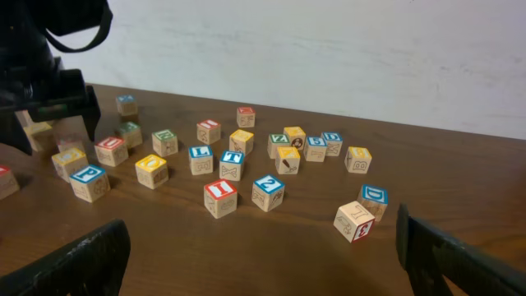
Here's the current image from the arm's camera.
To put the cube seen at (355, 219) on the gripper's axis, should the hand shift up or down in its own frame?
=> down
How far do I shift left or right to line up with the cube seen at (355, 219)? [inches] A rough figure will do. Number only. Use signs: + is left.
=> -4
